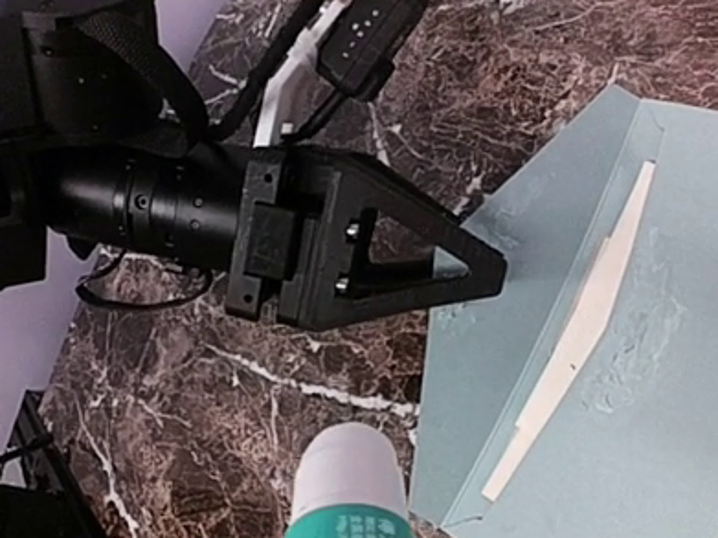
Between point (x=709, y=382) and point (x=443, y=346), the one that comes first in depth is point (x=709, y=382).
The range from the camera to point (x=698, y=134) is 24 cm.
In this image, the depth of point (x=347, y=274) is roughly 24 cm.
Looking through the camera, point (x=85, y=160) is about 25 cm away.
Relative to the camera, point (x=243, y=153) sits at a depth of 25 cm.
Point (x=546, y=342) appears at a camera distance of 26 cm.
